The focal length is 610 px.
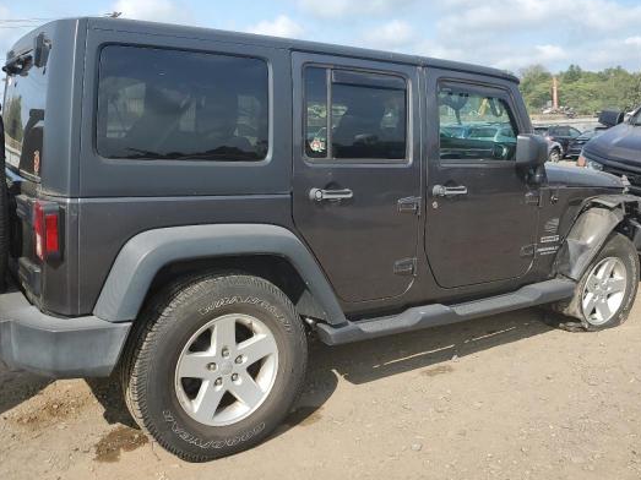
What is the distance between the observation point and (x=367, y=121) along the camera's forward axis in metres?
3.44

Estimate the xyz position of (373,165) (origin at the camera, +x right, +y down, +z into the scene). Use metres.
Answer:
(0.29, -0.41, 3.41)

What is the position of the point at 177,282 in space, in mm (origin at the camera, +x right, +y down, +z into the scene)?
(-681, 201, 2867)

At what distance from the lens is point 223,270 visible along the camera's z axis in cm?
298

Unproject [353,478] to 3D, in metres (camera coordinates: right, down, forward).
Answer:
(0.15, 1.12, 2.87)

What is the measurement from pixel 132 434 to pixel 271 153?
5.34ft

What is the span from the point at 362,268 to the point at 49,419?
6.23 ft

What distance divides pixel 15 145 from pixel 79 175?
40.8 inches

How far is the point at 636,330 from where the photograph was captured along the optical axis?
16.4 feet

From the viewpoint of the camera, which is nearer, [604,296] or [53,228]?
[53,228]

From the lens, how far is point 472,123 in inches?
156

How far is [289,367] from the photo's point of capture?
3097mm

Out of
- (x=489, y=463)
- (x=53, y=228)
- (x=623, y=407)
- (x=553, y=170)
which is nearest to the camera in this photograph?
(x=53, y=228)

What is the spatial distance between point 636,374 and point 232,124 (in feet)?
10.4

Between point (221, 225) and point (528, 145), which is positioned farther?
point (528, 145)

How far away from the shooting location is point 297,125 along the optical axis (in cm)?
314

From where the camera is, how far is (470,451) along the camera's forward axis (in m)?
3.14

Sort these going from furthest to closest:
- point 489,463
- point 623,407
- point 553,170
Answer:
1. point 553,170
2. point 623,407
3. point 489,463

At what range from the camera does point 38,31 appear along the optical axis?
2.89 metres

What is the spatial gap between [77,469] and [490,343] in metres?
3.05

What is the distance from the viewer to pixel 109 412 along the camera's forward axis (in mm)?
3364

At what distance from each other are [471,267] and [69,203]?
2.50 m
